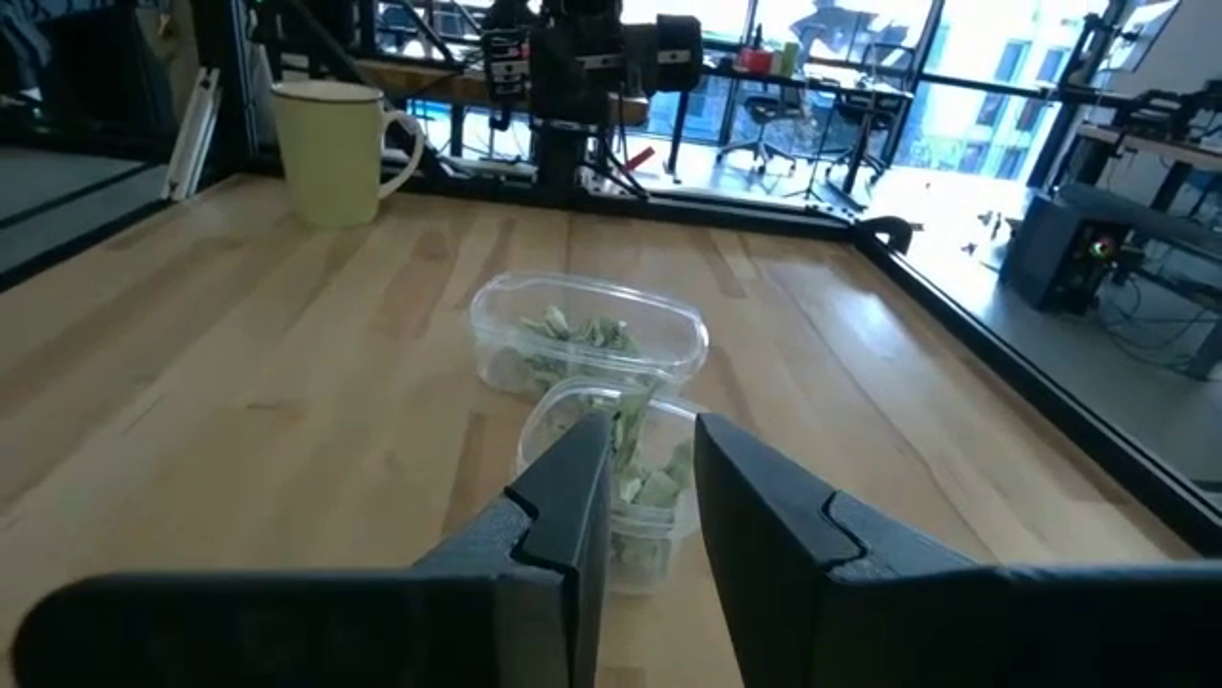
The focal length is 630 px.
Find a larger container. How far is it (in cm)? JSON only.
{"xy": [527, 362], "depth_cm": 36.6}
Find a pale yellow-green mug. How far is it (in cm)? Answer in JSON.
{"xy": [333, 121], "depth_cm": 53.1}
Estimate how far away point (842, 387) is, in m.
0.45
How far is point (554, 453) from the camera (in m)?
0.09
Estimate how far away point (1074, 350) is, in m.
2.74
